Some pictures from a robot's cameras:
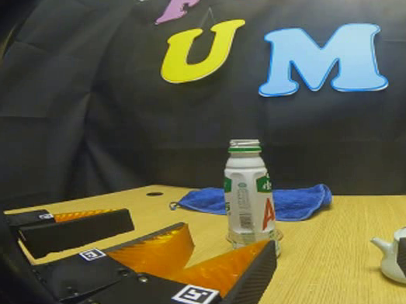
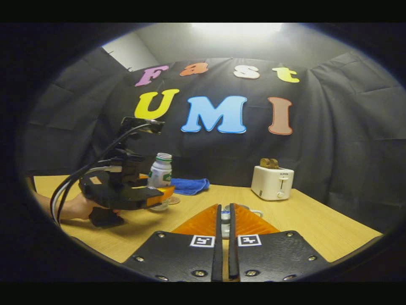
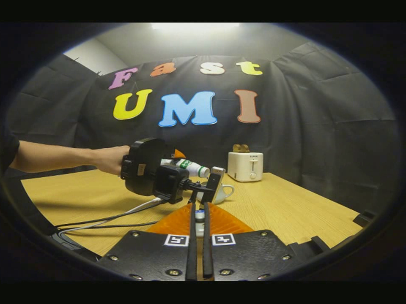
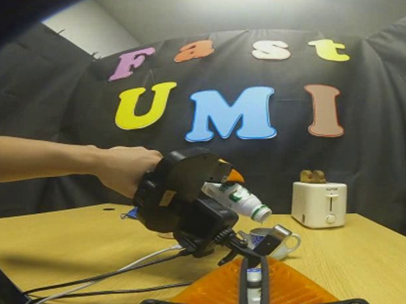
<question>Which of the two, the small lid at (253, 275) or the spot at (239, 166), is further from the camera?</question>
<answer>spot at (239, 166)</answer>
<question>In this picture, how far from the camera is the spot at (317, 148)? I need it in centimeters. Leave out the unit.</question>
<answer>71.7</answer>
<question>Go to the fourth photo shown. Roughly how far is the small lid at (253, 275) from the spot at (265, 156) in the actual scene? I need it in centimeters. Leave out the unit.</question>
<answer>69.8</answer>
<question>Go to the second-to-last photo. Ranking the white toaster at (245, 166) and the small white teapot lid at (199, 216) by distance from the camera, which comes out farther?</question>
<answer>white toaster</answer>
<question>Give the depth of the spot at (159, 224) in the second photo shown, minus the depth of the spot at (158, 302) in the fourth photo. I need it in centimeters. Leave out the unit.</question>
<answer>18.3</answer>
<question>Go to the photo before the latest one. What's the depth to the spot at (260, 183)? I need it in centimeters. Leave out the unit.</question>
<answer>52.6</answer>
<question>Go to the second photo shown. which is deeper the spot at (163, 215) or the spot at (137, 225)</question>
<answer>spot at (163, 215)</answer>
